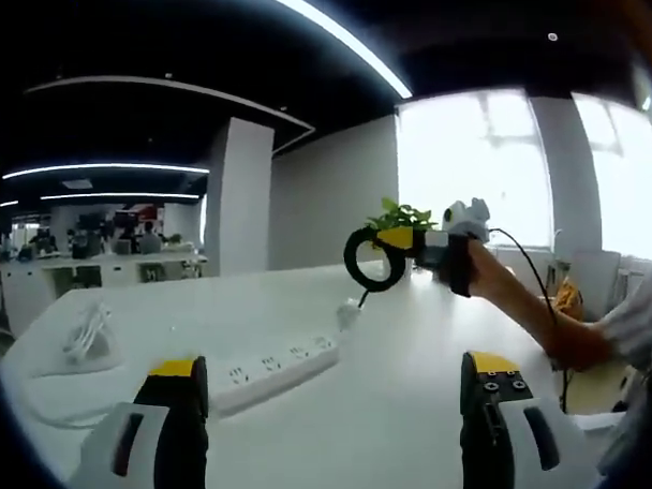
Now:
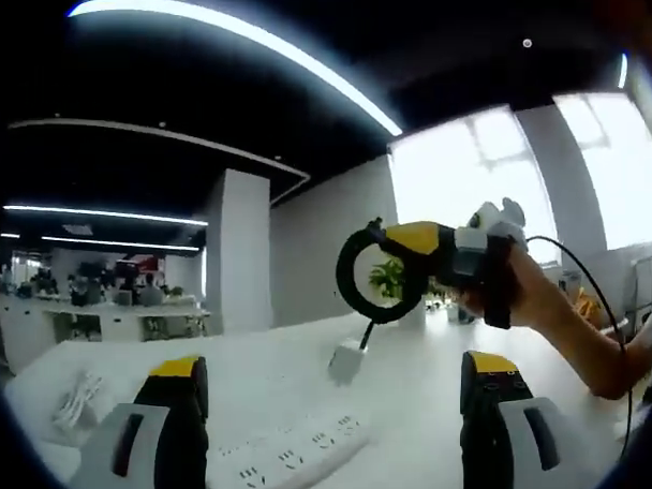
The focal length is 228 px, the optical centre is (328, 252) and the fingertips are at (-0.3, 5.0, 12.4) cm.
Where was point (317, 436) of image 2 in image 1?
[295, 349]
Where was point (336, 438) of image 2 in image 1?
[310, 352]
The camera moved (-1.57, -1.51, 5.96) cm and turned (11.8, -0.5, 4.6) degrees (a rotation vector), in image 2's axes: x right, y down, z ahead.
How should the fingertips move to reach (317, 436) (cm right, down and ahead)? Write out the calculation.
Same point in image 1: (295, 349)
Lens distortion: too large to triangulate
Depth by eye ≈ 18.6 cm
Right of the camera ≈ -1.2 cm
Down from the camera ≈ 20.0 cm
From the fingertips = (right, down, depth) - fingertips = (-1.2, 20.0, 18.6) - (-0.3, 5.0, 12.4) = (-0.9, 15.0, 6.2) cm
Would the fingertips close on that exact spot? no
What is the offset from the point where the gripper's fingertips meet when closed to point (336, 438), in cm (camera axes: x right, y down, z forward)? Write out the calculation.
Same point in image 1: (310, 352)
Lens distortion: too large to triangulate
Depth by eye ≈ 18.7 cm
Right of the camera ≈ 0.8 cm
Down from the camera ≈ 20.3 cm
From the fingertips = (right, down, depth) - fingertips = (0.8, 20.3, 18.7) - (-0.3, 5.0, 12.4) = (1.1, 15.3, 6.3) cm
Would the fingertips close on that exact spot? no
